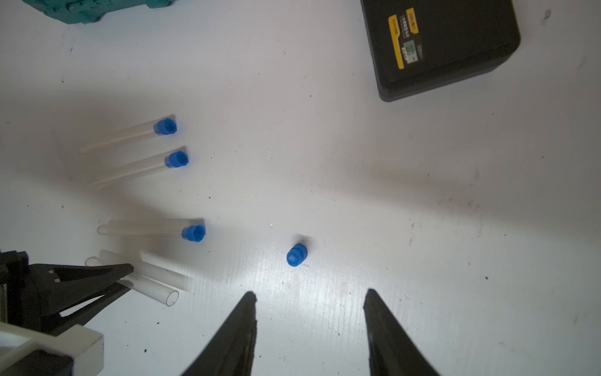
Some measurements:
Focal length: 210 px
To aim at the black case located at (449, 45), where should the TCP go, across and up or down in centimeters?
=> Right 10.0 cm and up 10.3 cm
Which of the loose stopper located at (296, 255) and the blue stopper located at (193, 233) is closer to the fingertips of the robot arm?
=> The loose stopper
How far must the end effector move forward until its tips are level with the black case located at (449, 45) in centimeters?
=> Roughly 11.2 cm
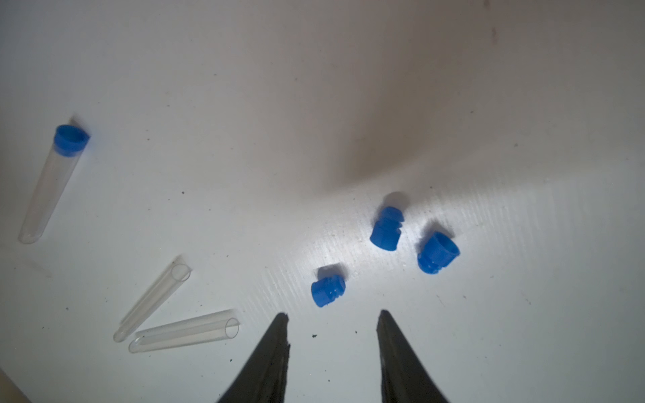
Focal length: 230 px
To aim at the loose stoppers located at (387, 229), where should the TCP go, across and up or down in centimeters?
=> Right 3.3 cm and up 1.5 cm
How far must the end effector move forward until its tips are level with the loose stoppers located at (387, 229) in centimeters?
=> Roughly 4.6 cm
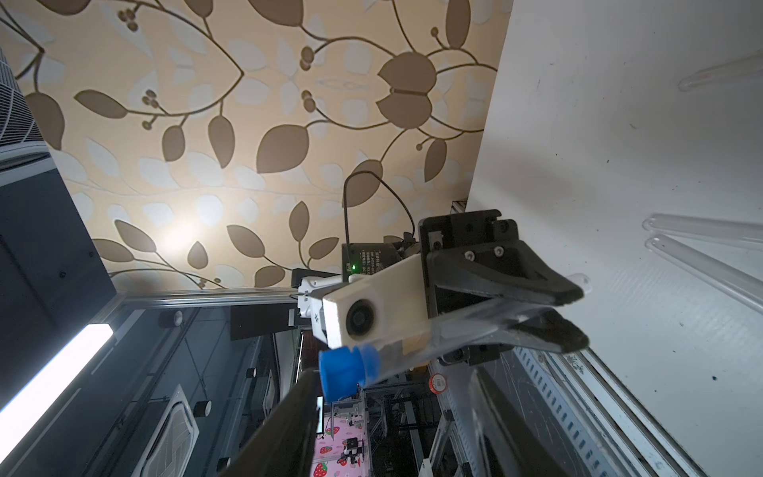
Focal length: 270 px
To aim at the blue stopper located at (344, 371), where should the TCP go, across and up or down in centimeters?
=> Left 1.6 cm and up 0.4 cm
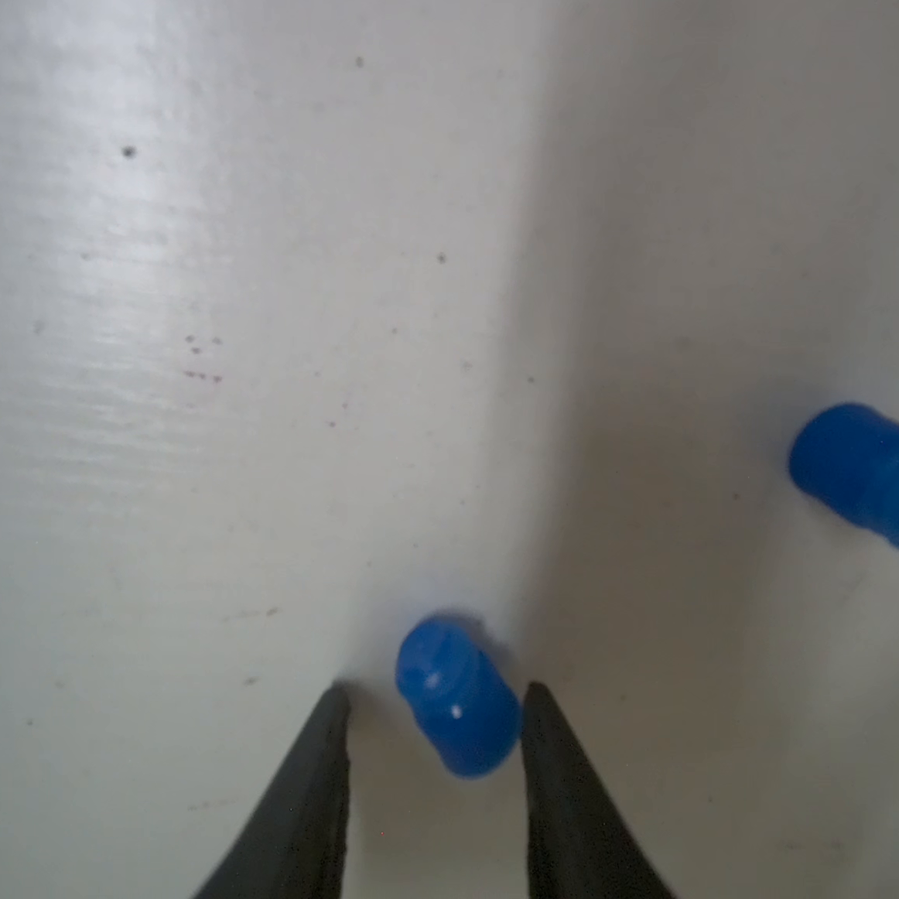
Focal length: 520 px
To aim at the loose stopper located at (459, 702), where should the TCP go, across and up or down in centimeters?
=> Right 0.5 cm and up 2.0 cm
